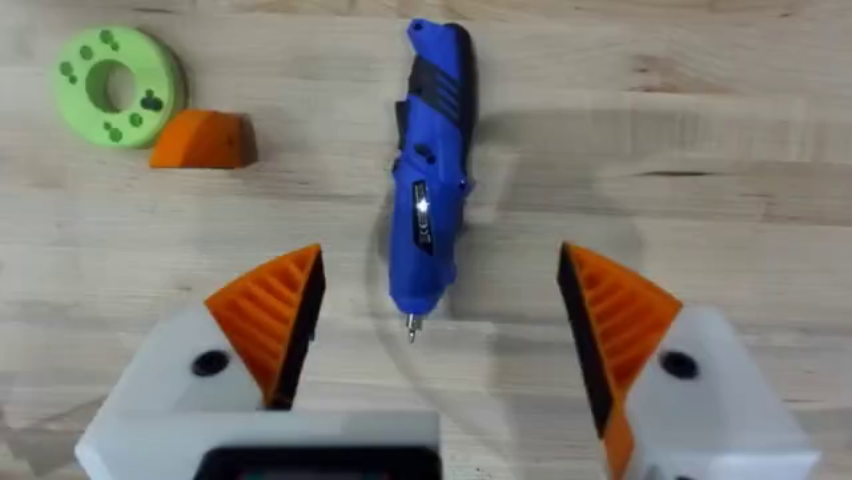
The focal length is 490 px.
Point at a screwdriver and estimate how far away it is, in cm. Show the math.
Position in the image: (431, 180)
Edge pixels: (393, 178), (470, 183)
Size in pixels = sqrt((470 - 393)^2 + (183 - 178)^2) = 77 px
True size ≈ 5.4 cm
Distance from the camera = focal length * true size / size in pixels = 490 * 5.4 / 77 = 34.4 cm
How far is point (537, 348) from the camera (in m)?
0.383
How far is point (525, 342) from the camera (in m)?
0.383
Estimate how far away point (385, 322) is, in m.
0.385
